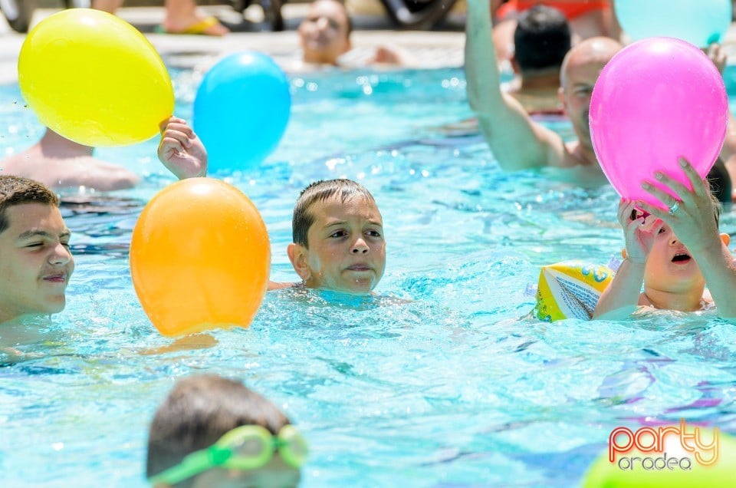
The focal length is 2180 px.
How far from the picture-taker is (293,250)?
9562 mm

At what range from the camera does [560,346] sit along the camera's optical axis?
25.7 feet

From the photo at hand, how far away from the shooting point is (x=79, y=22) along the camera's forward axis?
27.5ft

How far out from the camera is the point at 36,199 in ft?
27.1

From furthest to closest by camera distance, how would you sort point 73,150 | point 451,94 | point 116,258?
point 451,94, point 73,150, point 116,258

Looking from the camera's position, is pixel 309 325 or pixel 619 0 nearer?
pixel 309 325

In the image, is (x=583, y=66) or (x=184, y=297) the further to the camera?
(x=583, y=66)

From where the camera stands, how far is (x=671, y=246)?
321 inches

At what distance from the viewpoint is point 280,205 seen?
45.2 feet

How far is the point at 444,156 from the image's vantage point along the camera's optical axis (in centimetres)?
1667

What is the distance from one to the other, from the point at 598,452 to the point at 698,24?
7.72 meters

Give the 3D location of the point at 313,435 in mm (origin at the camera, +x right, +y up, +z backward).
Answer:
(-162, -564, -6414)

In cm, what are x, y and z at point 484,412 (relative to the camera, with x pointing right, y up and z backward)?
(36, -52, -673)

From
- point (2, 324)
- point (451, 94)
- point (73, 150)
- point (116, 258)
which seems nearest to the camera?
point (2, 324)

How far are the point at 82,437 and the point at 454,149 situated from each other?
10856 mm

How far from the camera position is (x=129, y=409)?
22.2 ft

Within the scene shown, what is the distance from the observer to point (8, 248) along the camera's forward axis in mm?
8039

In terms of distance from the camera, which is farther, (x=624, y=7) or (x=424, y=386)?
(x=624, y=7)

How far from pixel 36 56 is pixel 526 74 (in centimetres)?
1060

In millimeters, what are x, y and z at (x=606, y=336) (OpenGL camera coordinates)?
(870, -337, -7949)

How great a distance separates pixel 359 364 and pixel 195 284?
728 mm

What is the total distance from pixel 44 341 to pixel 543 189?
21.2 feet

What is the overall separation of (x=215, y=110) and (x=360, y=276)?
5286 mm
